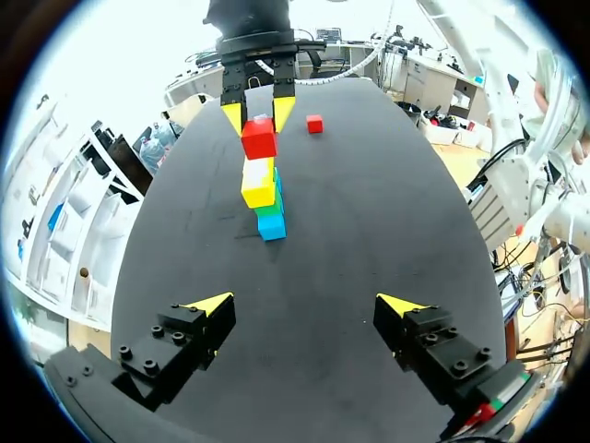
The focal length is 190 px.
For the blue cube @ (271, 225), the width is 3.4 cm.
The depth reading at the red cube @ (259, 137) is 16.1 cm.
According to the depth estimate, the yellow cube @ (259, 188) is 19.4 cm from the camera.
